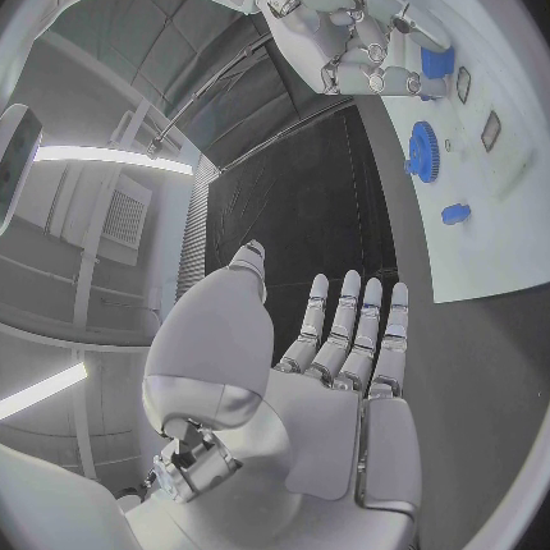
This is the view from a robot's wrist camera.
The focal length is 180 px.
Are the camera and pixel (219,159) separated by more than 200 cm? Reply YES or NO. NO
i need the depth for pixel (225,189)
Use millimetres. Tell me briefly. The range from the camera to pixel (225,189) is 1457 mm.
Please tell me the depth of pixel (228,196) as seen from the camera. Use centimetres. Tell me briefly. The camera is separated from pixel (228,196) by 142.0 cm.
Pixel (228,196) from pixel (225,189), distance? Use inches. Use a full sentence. The direct distance between pixel (228,196) and pixel (225,189) works out to 3.3 in.
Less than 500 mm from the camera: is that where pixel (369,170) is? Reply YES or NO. NO
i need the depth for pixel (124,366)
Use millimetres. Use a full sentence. Seen from the camera, pixel (124,366) lies at a depth of 1736 mm.
